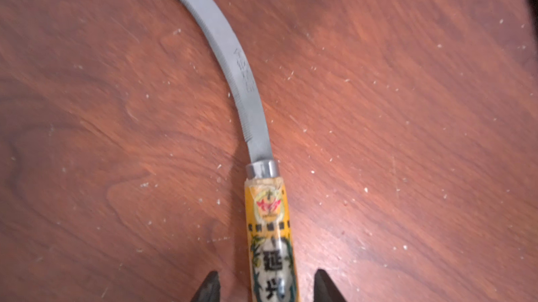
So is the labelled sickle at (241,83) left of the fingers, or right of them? The labelled sickle at (241,83) lies to the gripper's left.
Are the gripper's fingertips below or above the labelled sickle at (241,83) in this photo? The gripper's fingertips appear below the labelled sickle at (241,83) in the photo.
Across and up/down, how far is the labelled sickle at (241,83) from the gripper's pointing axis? To line the gripper up with the labelled sickle at (241,83) in its own frame, it should move 0.015 m left and 0.063 m up.
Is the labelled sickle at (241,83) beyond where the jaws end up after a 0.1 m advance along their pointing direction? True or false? False.
